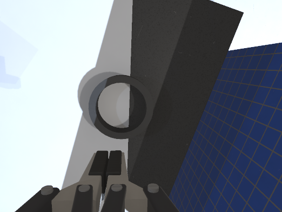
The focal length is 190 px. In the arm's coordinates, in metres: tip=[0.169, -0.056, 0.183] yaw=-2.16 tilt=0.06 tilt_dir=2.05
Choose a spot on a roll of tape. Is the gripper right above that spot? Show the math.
Roll of tape: pixel (116, 130)
Where the gripper would land: (121, 104)
Gap right in the picture ≈ -0.008 m
Gap up in the picture ≈ -0.038 m
Picture right, in the arm's axes = (cos(yaw), sin(yaw)) = (cos(-2.16), sin(-2.16)) = (-0.556, -0.831)
Picture up, in the arm's axes = (-sin(yaw), cos(yaw)) = (0.831, -0.556)
Move = gap right × picture right + gap up × picture up = -0.008 × (-0.556, -0.831) + (-0.038) × (0.831, -0.556) = (-0.027, 0.028) m
New position = tip + move = (0.169, -0.056) + (-0.027, 0.028) = (0.142, -0.028) m
Length of the move = √((-0.027)² + 0.028²) = 0.039 m
Lined up (within 0.02 m)? 0.039 ≥ 0.02, so no
